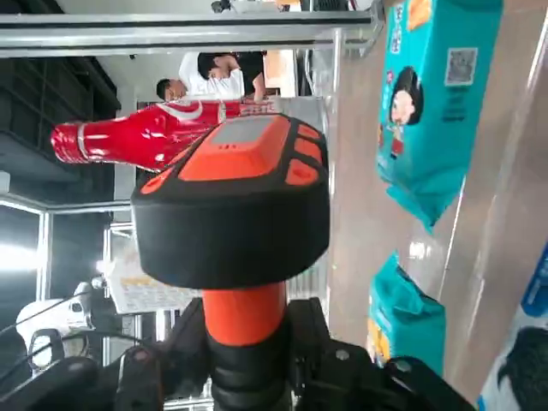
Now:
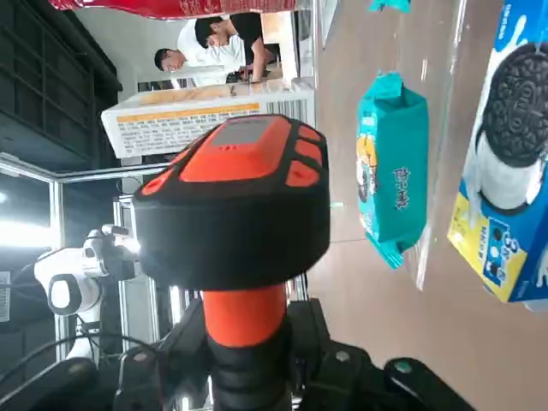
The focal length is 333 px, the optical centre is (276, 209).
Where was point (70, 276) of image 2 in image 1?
[54, 331]
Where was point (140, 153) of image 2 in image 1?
[141, 310]
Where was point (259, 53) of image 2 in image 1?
[260, 88]
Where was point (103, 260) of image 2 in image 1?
[90, 315]
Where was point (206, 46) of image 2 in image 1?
[208, 78]
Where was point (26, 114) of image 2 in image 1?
[22, 131]
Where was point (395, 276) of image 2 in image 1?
hidden
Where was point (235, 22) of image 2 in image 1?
[237, 58]
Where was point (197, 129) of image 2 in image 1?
hidden
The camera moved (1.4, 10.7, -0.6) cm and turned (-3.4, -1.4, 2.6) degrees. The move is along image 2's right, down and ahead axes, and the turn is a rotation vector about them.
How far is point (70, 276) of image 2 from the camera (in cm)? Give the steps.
Same point in image 1: (54, 331)
Lens distortion: small
Corrected for the turn = (54, 331) rotated by (3.4, 1.4, -2.6) degrees = (75, 317)
Parallax in y = 317 − 276 = 41 px
Pixels from centre = 317 − 209 = 108 px
Depth = (focal length × move down − pixels from centre × move ahead) / parallax = (333 × 10.7 − 108 × (-0.6)) / 41 = (3563.1 − (-64.8)) / 41 = 3627.9 / 41 = 88.5 cm
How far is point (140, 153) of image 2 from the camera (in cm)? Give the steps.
Same point in image 1: (141, 310)
Lens distortion: small
Corrected for the turn = (141, 310) rotated by (3.4, 1.4, -2.6) degrees = (157, 294)
Parallax in y = 294 − 153 = 141 px
Pixels from centre = 294 − 209 = 85 px
Depth = (focal length × move down − pixels from centre × move ahead) / parallax = (333 × 10.7 − 85 × (-0.6)) / 141 = (3563.1 − (-51)) / 141 = 3614.1 / 141 = 25.6 cm
